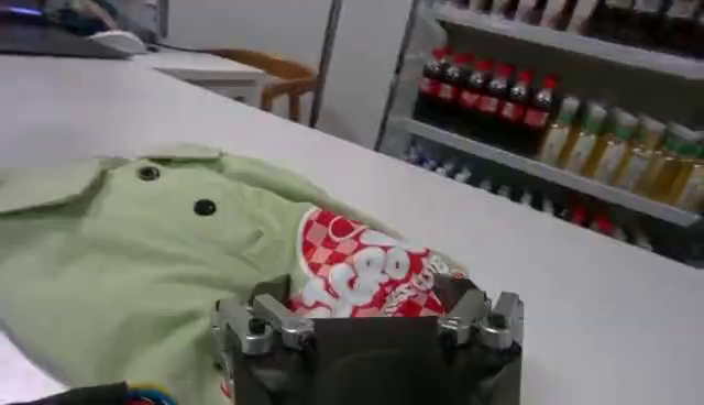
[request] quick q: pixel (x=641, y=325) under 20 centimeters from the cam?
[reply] No.
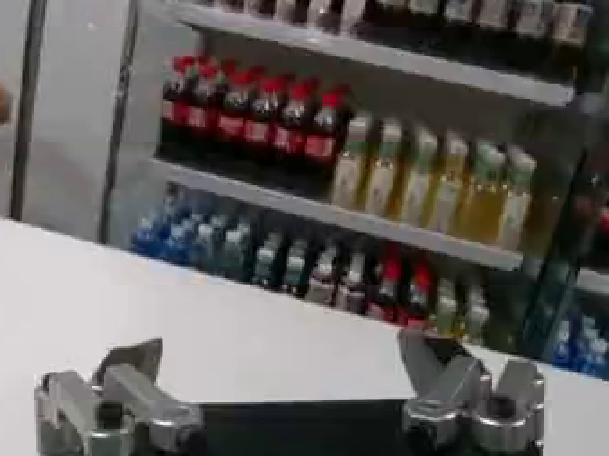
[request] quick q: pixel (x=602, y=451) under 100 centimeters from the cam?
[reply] Yes.
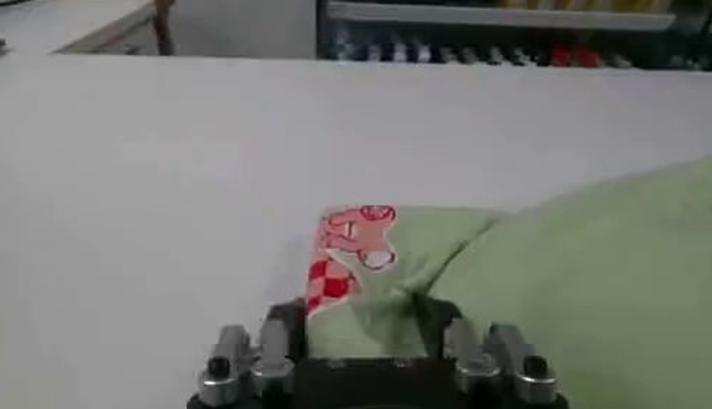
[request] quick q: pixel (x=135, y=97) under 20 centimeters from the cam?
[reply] No.
